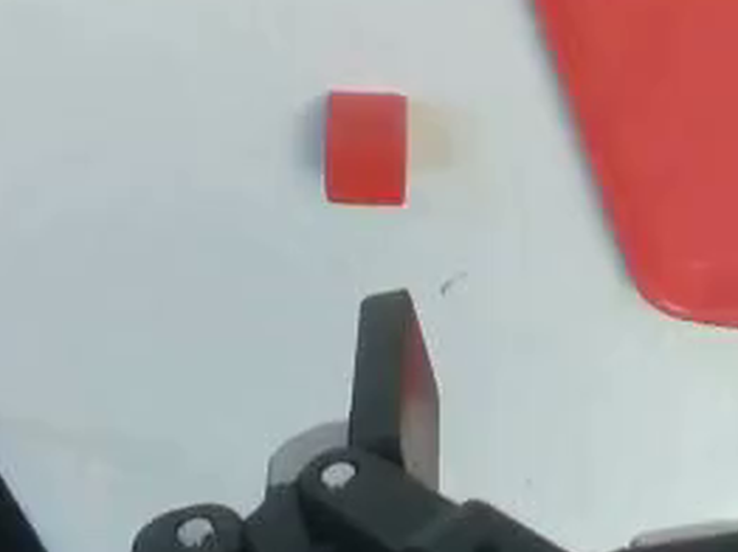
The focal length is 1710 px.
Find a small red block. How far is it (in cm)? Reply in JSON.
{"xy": [364, 147], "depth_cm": 60.3}
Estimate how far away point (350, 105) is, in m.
0.613
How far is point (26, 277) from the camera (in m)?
0.687
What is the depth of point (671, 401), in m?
0.739
